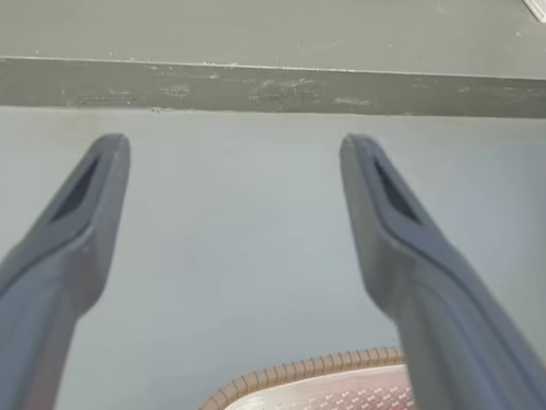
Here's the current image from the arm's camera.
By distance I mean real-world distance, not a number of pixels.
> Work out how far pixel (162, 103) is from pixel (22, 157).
Measured in 3D, the distance from pixel (162, 103) to pixel (22, 157) is 16.9 centimeters.
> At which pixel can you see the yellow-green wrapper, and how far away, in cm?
I can't spot any yellow-green wrapper.
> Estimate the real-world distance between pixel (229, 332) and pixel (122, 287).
The distance from pixel (229, 332) to pixel (122, 287) is 10.7 centimeters.
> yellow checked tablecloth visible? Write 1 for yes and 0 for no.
0
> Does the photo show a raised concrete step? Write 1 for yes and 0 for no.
1
